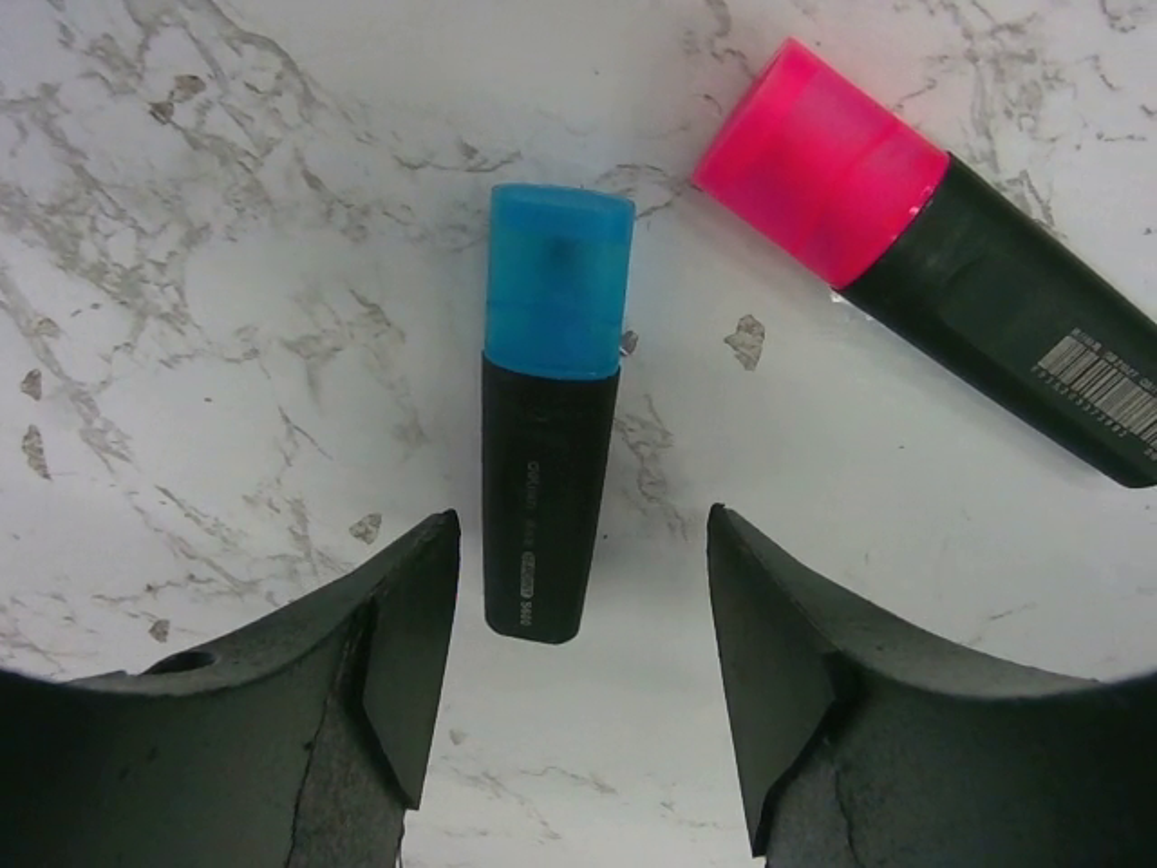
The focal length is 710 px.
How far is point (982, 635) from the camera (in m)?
0.17
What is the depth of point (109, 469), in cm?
18.4
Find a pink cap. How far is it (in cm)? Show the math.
Location: (808, 161)
Opposite edges: (738, 107), (903, 230)
Span in the image = sqrt((903 - 738)^2 + (230 - 107)^2) = 206 px
Real span: about 3.3 cm
Distance = focal length * real span / span in the image = 710 * 3.3 / 206 = 11.4 cm
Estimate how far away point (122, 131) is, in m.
0.14
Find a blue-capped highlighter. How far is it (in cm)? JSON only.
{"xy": [561, 239], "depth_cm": 11.7}
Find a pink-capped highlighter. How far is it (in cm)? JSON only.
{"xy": [877, 208], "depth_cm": 11.2}
